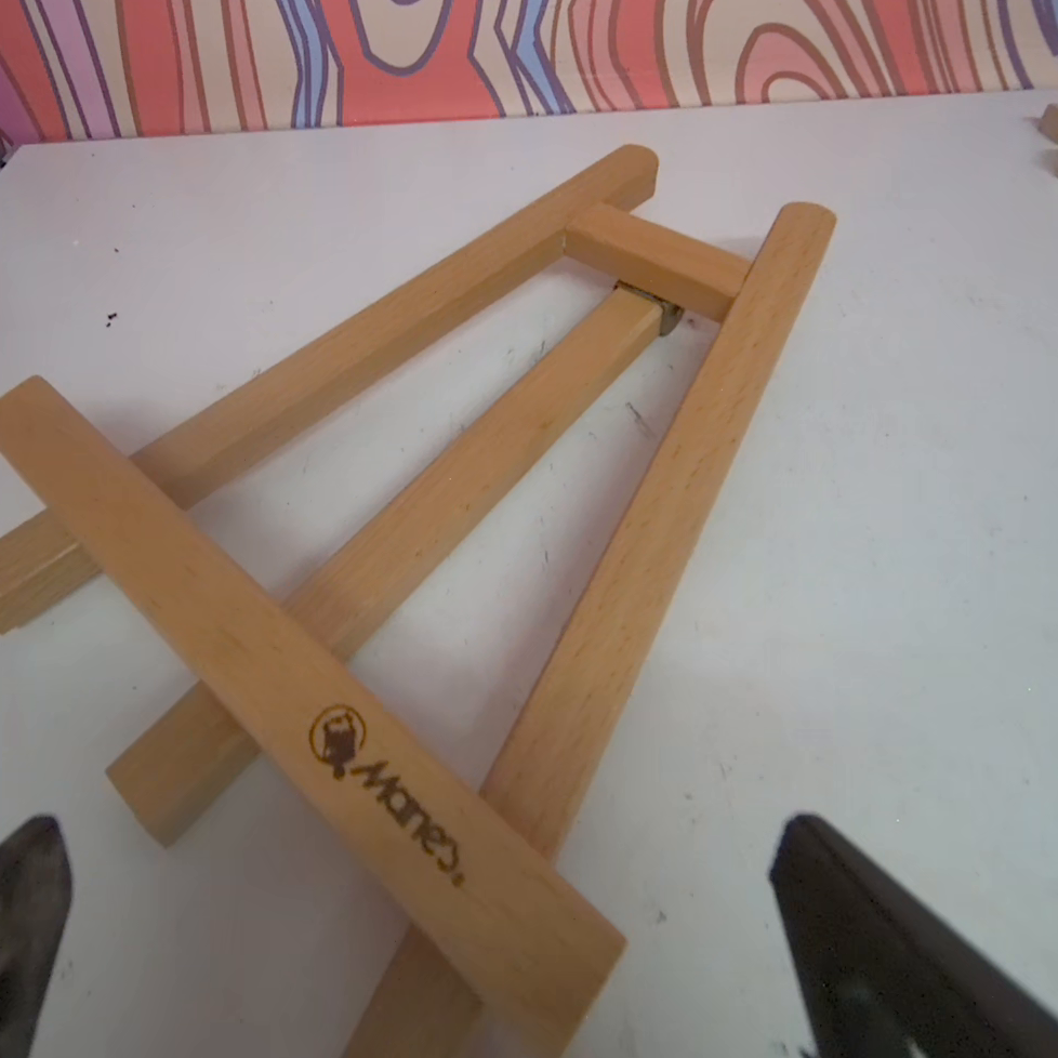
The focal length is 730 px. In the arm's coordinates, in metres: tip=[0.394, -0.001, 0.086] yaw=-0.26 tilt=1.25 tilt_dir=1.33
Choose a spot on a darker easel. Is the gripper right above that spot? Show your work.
Darker easel: at (279, 669)
Spot straight below the gripper: (432, 927)
Offset right in the picture ≈ -0.030 m
Offset up in the picture ≈ 0.042 m
Picture right, in the arm's axes = (cos(yaw), sin(yaw)) = (cos(-0.26), sin(-0.26)) = (0.966, -0.257)
Picture up, in the arm's axes = (-sin(yaw), cos(yaw)) = (0.257, 0.966)
Move = offset right × picture right + offset up × picture up = -0.030 × (0.966, -0.257) + 0.042 × (0.257, 0.966) = (-0.018, 0.048) m
Goal = tip + move = (0.394, -0.001) + (-0.018, 0.048) = (0.376, 0.047) m
Length of the move = √((-0.018)² + 0.048²) = 0.051 m
Lined up (within 0.02 m)? 0.051 ≥ 0.02, so no
